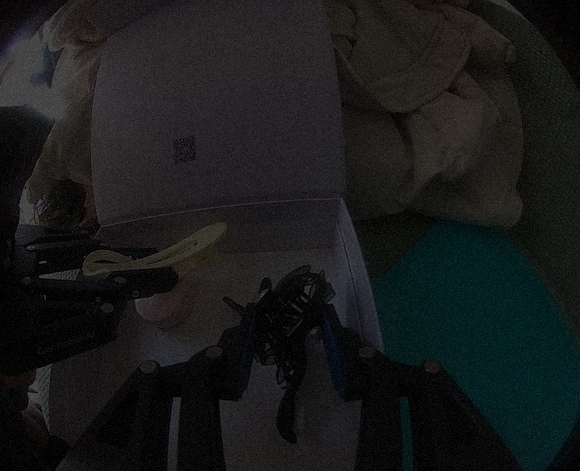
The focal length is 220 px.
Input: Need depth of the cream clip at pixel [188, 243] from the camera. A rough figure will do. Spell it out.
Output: Six inches.
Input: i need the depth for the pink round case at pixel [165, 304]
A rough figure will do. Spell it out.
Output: Six inches.
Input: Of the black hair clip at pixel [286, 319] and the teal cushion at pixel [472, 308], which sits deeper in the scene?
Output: The teal cushion.
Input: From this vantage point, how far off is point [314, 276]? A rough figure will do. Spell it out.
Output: Five inches.
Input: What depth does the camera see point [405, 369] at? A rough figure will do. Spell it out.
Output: Three inches.
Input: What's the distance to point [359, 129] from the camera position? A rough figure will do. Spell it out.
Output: Six inches.
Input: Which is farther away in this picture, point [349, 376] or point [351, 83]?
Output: Point [351, 83].
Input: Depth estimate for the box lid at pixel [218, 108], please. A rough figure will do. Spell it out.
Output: Five inches.
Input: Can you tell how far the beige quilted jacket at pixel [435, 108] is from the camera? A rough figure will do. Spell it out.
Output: Six inches.
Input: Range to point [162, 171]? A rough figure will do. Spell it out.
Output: Six inches.
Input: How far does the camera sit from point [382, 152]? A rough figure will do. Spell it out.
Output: Six inches.
